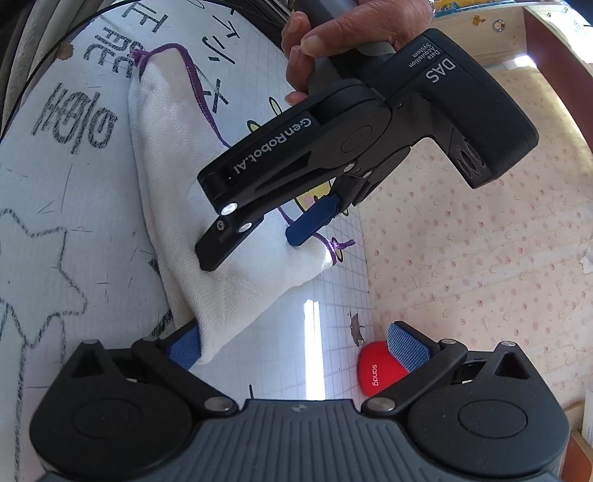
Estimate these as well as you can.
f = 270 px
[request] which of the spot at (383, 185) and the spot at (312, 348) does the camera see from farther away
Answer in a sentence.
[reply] That's the spot at (383, 185).
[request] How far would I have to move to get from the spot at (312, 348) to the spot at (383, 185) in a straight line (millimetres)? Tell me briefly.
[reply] Straight line: 309 mm.
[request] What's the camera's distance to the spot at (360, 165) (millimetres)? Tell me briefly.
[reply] Roughly 152 mm from the viewpoint.
